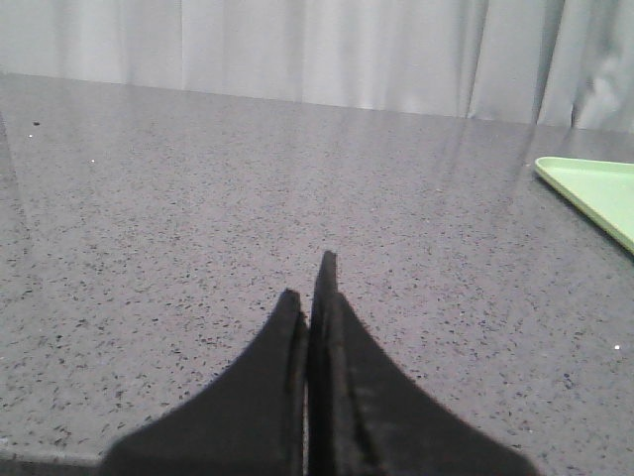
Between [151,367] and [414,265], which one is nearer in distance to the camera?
[151,367]

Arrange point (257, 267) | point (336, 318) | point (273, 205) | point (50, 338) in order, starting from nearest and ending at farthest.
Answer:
point (336, 318) < point (50, 338) < point (257, 267) < point (273, 205)

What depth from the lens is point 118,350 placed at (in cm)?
22.2

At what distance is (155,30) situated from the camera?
0.71 meters

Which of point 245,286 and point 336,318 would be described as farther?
point 245,286

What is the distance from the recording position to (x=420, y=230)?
1.206 feet

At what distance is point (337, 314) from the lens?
0.10m

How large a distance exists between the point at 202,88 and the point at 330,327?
2.325 ft

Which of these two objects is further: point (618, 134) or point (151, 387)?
point (618, 134)

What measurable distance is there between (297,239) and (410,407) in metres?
0.27

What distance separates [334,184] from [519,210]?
0.531 feet

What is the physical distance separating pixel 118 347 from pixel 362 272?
14.5 cm

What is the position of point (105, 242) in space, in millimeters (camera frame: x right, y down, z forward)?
(-135, 17, 310)

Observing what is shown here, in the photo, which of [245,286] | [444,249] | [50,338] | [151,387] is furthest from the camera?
[444,249]

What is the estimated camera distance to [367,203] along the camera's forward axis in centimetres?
40.4

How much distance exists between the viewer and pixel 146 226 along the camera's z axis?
1.096ft

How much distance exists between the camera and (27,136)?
1.602 feet

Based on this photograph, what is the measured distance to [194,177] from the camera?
426 millimetres

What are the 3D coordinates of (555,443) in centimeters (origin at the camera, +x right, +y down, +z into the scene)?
(9.5, 9.1, 19.6)

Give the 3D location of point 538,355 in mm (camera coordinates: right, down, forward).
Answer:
(110, 70, 245)

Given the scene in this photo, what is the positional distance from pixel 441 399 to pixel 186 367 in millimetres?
113

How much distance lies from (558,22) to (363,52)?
0.910ft

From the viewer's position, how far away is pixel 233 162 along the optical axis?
0.47 m
